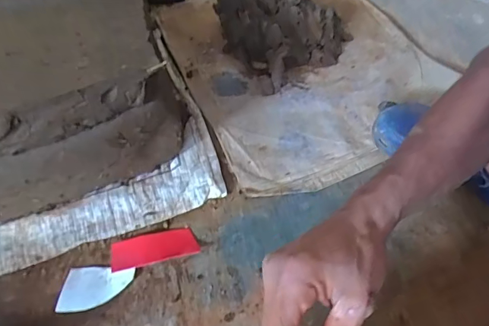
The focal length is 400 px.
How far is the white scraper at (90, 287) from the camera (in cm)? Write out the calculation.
Edge pixels: (55, 311), (135, 269)
Real size ≈ 11.2 cm
Apparent size = √((135 - 55)² + (311 - 269)²) = 90 px
Distance = focal length · real size / apparent size = 400 · 11.2 / 90 = 49.8 cm
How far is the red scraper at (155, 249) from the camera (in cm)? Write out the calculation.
Edge pixels: (111, 258), (195, 237)
Real size ≈ 11.5 cm
Apparent size = √((195 - 111)² + (258 - 237)²) = 87 px
Distance = focal length · real size / apparent size = 400 · 11.5 / 87 = 52.9 cm
